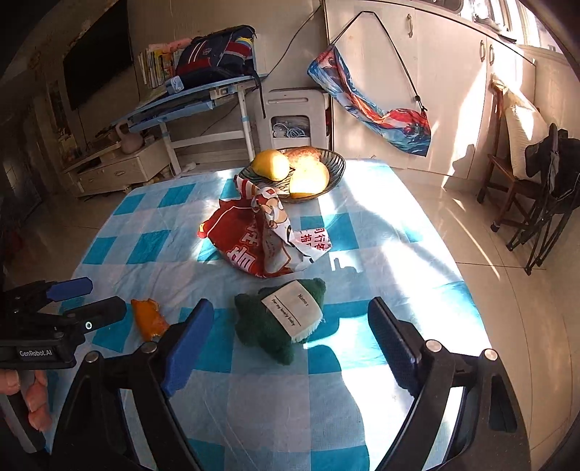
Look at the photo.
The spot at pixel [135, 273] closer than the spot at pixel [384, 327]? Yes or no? No.
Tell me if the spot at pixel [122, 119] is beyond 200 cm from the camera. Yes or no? No.
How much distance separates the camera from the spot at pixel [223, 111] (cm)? 118.1
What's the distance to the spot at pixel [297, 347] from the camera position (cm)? 15.0
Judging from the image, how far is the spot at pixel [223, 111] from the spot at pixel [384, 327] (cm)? 147.3
